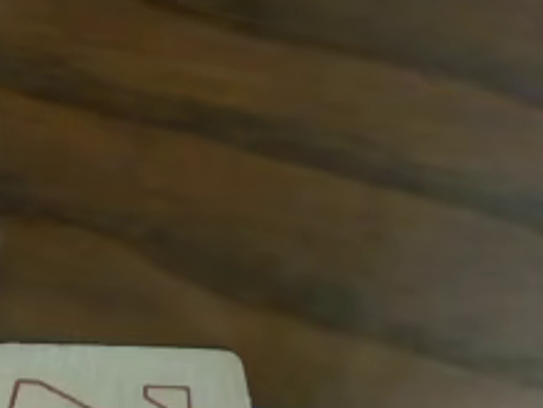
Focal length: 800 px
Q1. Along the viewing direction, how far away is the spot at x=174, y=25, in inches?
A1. 3.0

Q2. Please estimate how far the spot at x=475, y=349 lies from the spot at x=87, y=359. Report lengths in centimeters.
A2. 4.4

